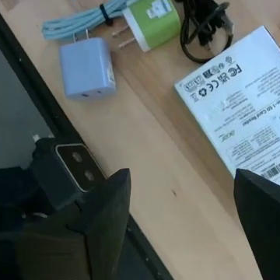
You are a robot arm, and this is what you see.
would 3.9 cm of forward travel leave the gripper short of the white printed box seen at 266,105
yes

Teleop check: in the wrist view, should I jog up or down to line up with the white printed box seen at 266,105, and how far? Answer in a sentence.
The end-effector-frame vertical offset from the gripper line to the white printed box seen at 266,105 comes out to 1.3 cm up.

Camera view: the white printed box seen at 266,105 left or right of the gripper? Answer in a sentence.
Relative to the gripper, the white printed box seen at 266,105 is on the right.

